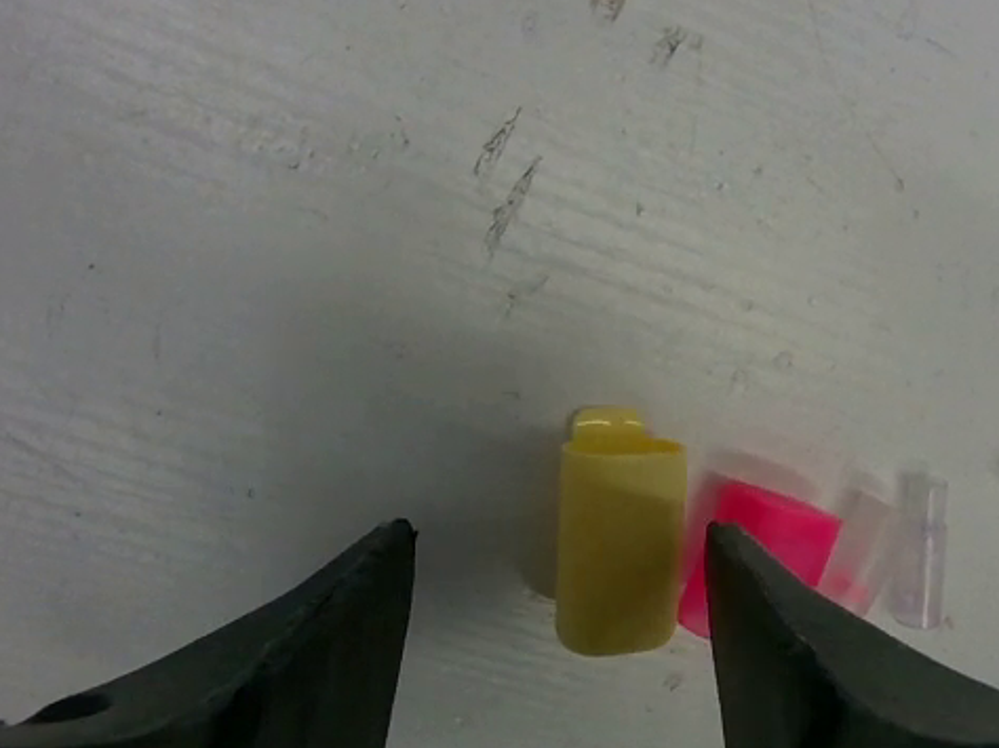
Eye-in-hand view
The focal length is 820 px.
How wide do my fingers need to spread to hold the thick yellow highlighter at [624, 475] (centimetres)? Something like 2.2 cm.
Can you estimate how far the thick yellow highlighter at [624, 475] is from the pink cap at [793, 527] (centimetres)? I get 4.0 cm.
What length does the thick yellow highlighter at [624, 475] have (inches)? Estimated 1.8 in.
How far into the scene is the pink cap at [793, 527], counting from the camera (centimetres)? It's roughly 16.3 cm from the lens.
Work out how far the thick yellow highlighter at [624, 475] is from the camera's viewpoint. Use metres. It's 0.146 m away.
